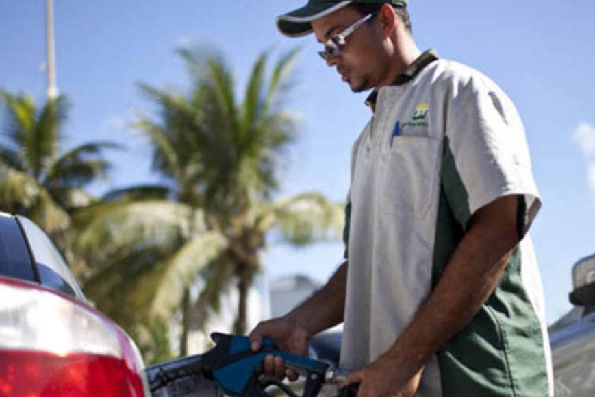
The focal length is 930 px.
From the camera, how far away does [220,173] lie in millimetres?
18839

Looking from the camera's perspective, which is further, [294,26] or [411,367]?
[294,26]

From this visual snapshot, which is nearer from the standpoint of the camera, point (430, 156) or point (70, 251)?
point (430, 156)

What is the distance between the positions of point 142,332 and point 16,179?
414 cm

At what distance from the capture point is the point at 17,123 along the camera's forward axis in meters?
20.1

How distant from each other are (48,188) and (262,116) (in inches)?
208

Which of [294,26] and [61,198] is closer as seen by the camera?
[294,26]

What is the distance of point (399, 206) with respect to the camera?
2.14 m

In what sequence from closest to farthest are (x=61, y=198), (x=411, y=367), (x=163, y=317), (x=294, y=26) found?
(x=411, y=367)
(x=294, y=26)
(x=163, y=317)
(x=61, y=198)

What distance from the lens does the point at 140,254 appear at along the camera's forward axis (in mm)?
18412

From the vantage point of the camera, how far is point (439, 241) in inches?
82.3

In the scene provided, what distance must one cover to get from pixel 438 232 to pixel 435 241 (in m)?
0.02

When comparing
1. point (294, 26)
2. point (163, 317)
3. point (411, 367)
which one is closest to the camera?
point (411, 367)

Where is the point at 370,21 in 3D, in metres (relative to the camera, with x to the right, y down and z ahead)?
(0.18, -0.44, 2.34)

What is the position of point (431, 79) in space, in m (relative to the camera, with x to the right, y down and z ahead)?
(0.32, -0.28, 2.19)

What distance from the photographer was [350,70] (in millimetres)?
2392

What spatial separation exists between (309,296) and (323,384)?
1.70 feet

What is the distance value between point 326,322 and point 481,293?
0.71 metres

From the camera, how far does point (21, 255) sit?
204 cm

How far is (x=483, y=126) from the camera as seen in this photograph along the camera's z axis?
2033mm

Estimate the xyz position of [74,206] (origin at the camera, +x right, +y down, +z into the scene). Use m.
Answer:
(-4.91, 0.18, 20.53)

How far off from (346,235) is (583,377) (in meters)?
0.97

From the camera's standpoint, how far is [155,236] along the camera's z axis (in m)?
18.1
